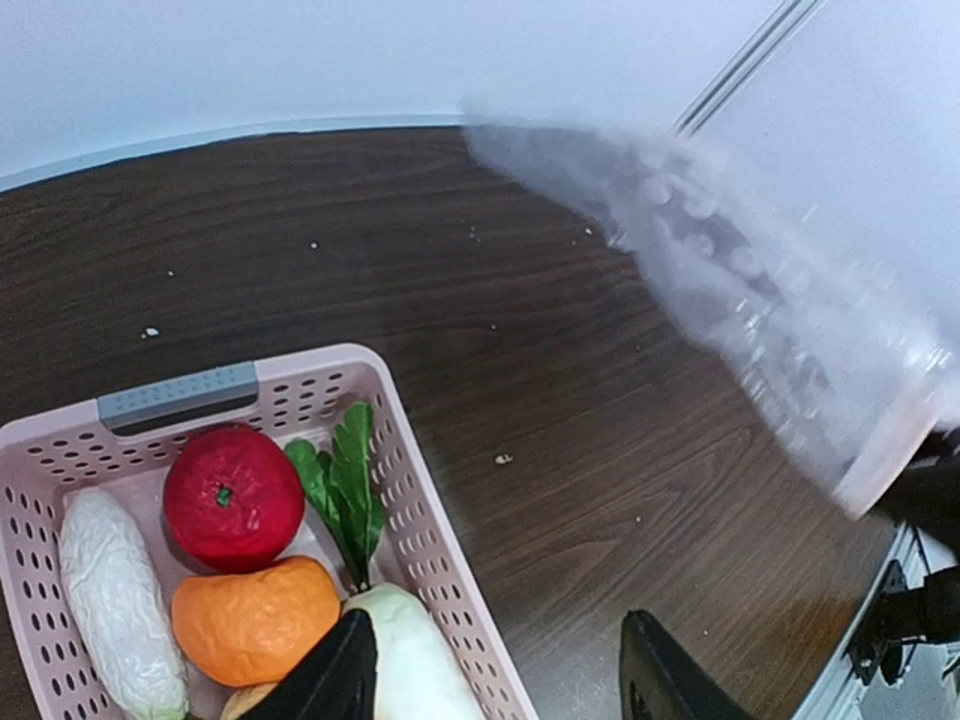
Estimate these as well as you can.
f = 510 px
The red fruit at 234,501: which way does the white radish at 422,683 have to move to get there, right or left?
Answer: left
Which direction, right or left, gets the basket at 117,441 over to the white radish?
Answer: right
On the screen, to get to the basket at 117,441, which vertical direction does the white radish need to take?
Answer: up
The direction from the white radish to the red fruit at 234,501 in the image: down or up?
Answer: up
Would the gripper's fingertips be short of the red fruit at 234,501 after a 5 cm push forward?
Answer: yes
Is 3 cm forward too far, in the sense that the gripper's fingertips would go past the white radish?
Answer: no
